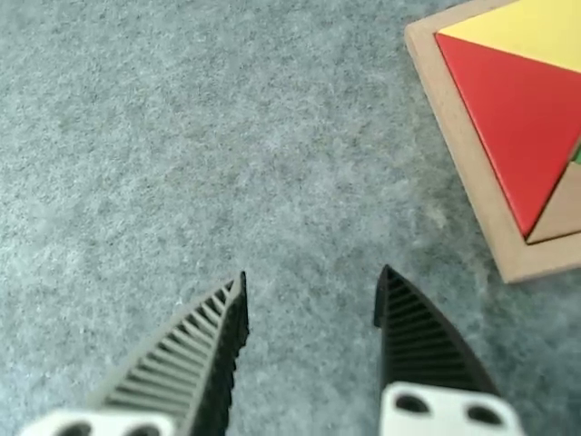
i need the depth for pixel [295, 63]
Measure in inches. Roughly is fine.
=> Looks like 8 in.
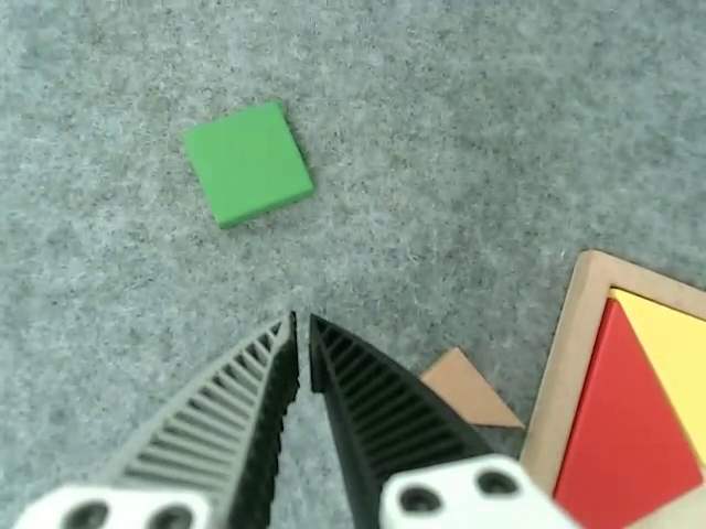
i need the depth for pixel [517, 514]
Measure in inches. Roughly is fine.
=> Looks like 3 in.
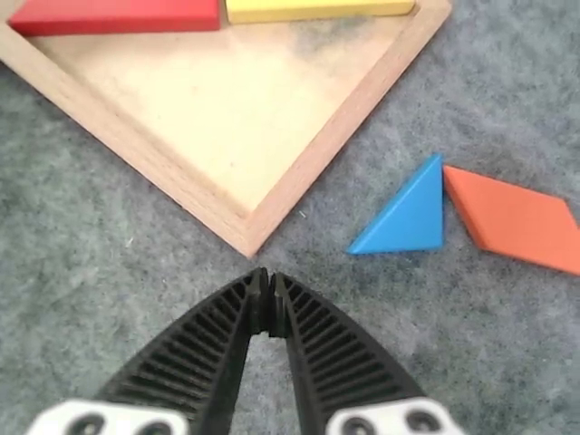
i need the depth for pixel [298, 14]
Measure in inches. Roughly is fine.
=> Looks like 6 in.
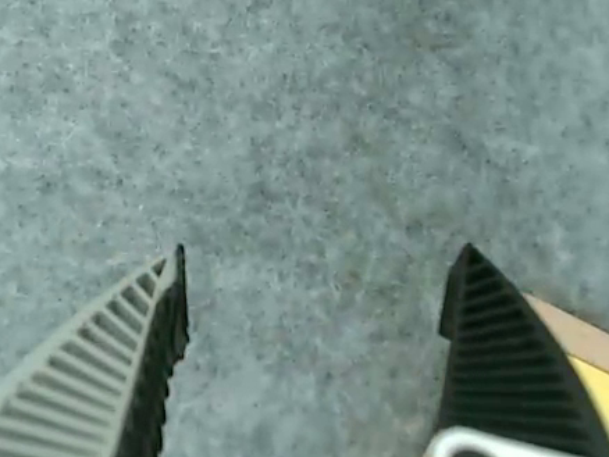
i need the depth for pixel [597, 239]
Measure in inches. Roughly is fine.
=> Looks like 7 in.
